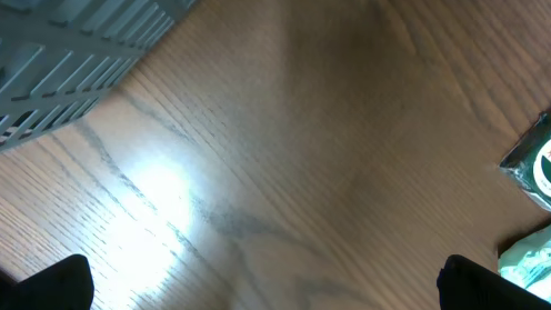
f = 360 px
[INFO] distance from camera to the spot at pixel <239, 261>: 13 inches
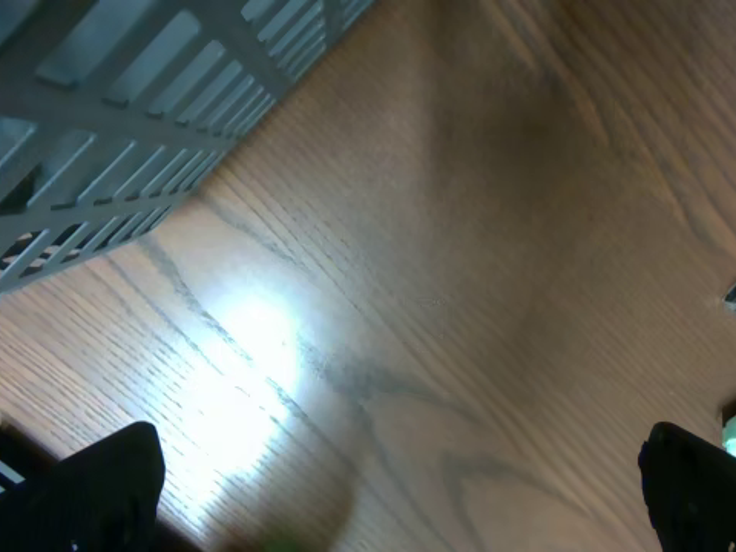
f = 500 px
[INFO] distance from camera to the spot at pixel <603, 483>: 13 inches
